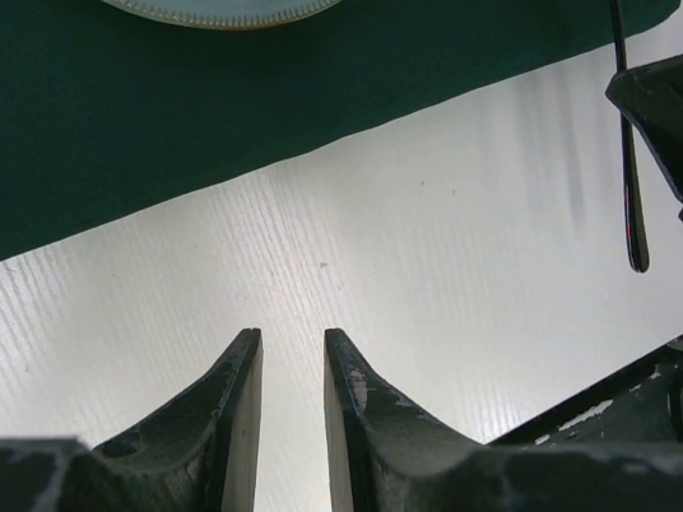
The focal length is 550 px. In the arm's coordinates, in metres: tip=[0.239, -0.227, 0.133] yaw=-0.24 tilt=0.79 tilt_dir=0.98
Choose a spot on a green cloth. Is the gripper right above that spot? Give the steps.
Green cloth: at (112, 108)
Where the gripper would land: (210, 270)
Gap right in the image ~ -0.041 m
Gap up in the image ~ 0.072 m
Image right, in the arm's axes = (cos(yaw), sin(yaw)) = (cos(-0.24), sin(-0.24)) = (0.971, -0.238)
Image up, in the arm's axes = (-sin(yaw), cos(yaw)) = (0.238, 0.971)
Move = gap right * image right + gap up * image up = -0.041 * (0.971, -0.238) + 0.072 * (0.238, 0.971) = (-0.023, 0.080) m
Target = tip + move = (0.239, -0.227) + (-0.023, 0.080) = (0.216, -0.147) m
Distance to move = sqrt((-0.023)**2 + 0.080**2) = 0.083 m
Lined up (within 0.02 m)? 0.083 >= 0.02, so no
